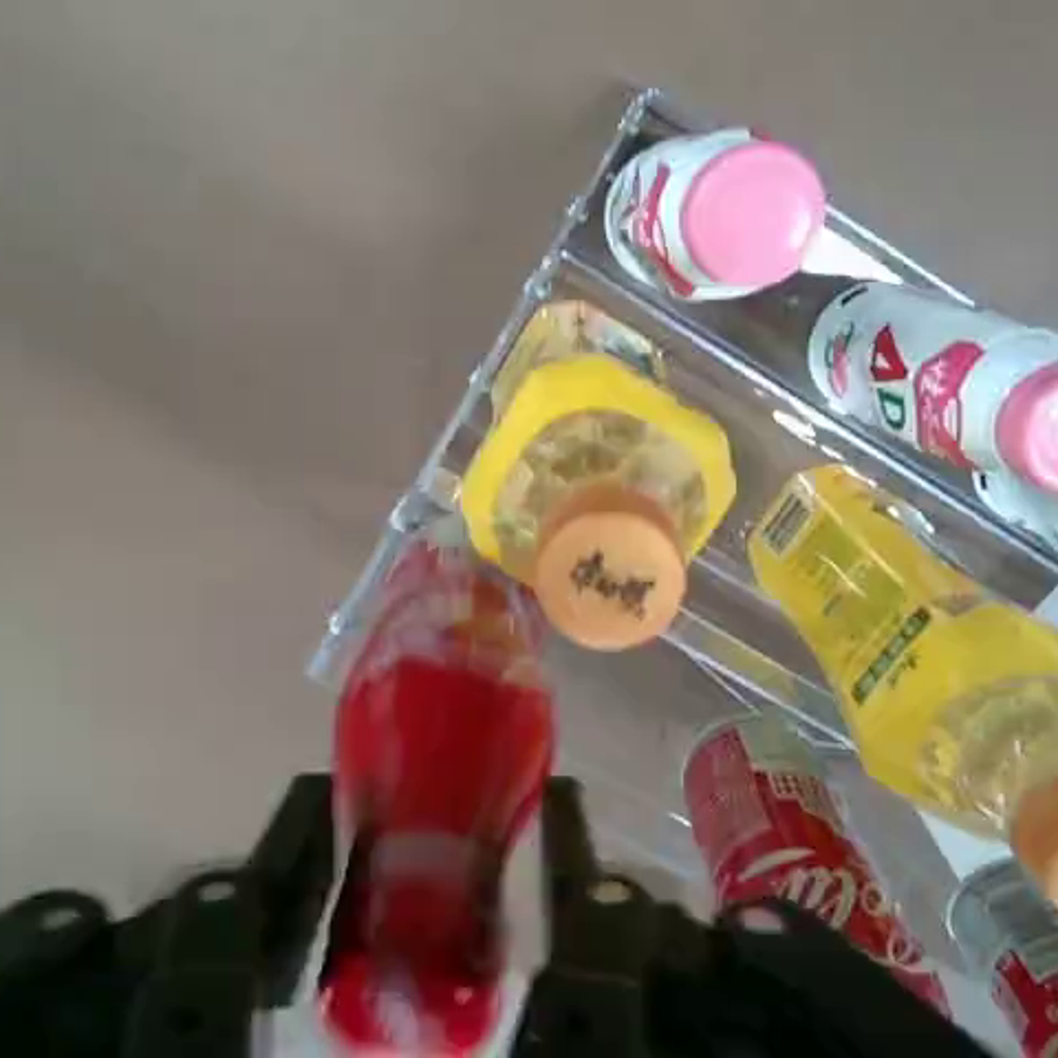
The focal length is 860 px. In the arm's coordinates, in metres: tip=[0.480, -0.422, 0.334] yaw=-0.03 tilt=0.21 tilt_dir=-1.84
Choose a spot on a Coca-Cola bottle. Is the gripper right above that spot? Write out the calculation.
Coca-Cola bottle: at (439, 761)
Going straight down, the gripper lands at: (439, 818)
Error right in the picture ≈ 0.001 m
Error up in the picture ≈ 0.017 m
Picture right, in the arm's axes = (cos(yaw), sin(yaw)) = (cos(-0.03), sin(-0.03)) = (1.000, -0.030)
Picture up, in the arm's axes = (-sin(yaw), cos(yaw)) = (0.030, 1.000)
Move = error right × picture right + error up × picture up = 0.001 × (1.000, -0.030) + 0.017 × (0.030, 1.000) = (0.002, 0.017) m
Goal = tip + move = (0.480, -0.422) + (0.002, 0.017) = (0.482, -0.405) m
Length of the move = √(0.002² + 0.017²) = 0.017 m
Lined up (within 0.02 m)? 0.017 < 0.02, so yes
